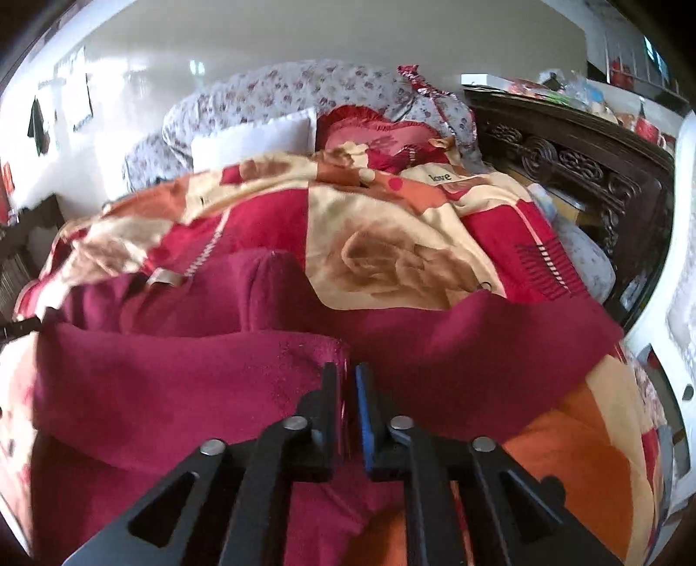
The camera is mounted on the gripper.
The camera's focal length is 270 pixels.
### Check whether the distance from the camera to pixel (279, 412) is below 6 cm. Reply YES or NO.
NO

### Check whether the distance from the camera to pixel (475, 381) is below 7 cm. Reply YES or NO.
NO

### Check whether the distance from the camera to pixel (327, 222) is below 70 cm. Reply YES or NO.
YES

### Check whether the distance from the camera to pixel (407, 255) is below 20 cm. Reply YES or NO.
NO

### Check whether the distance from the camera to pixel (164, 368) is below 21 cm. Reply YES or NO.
YES

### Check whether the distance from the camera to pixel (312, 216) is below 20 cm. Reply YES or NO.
NO

